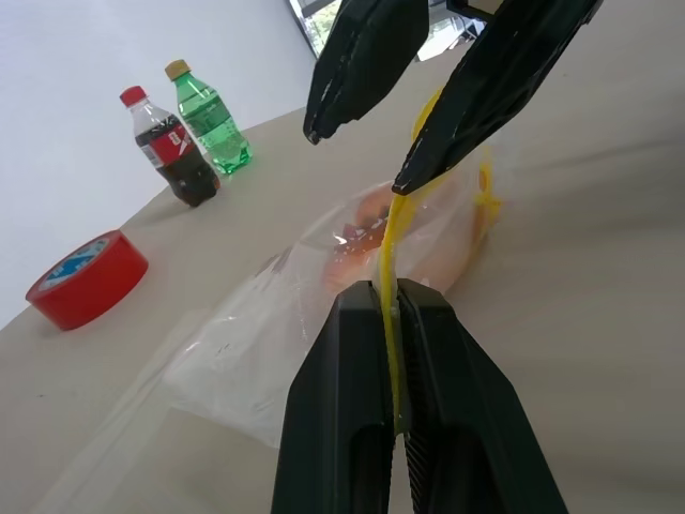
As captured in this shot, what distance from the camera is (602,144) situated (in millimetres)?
255

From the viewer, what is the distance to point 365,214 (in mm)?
297

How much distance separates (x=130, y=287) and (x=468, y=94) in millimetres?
444

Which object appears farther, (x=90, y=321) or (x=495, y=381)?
(x=90, y=321)

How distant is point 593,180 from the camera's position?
0.233 m

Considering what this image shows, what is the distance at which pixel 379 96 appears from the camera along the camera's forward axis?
124 millimetres

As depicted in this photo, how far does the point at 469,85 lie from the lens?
0.093 meters

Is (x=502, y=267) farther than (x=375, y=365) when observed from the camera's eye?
Yes

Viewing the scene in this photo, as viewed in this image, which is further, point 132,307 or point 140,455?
point 132,307

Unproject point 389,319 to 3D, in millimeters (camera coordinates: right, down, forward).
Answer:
(9, 11, 84)

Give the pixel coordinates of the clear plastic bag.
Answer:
(258, 343)

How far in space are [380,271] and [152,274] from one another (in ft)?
1.381

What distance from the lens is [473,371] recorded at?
6.7 cm

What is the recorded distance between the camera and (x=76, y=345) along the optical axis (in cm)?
39.8

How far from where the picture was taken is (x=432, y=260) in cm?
21.4

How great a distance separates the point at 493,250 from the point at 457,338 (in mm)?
165

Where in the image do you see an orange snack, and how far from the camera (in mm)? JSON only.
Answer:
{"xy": [359, 229], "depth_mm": 284}

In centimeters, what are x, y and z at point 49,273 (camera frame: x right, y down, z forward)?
(-33.3, 1.3, 47.2)
